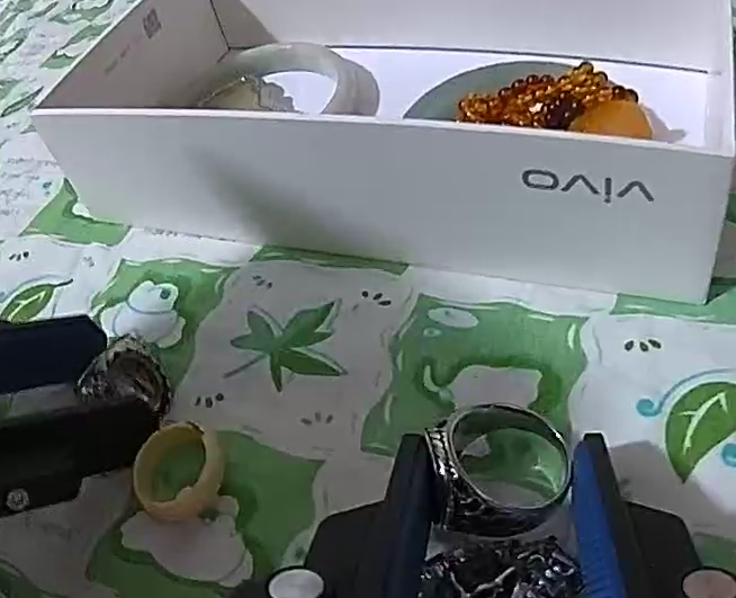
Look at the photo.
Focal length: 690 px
(1) Which lies at a shorter distance from the camera: the surface at 663,151 or the surface at 545,115?
Solution: the surface at 663,151
(2) The surface at 529,482 and the surface at 537,300: which of them is farther from the lens?
Solution: the surface at 537,300
(3) Estimate the distance between the camera and the surface at 414,332. Use centimetres.
Solution: 15.6 cm
(4) Distance of the surface at 493,389 from the lens in centimetres?
Solution: 14.2 cm
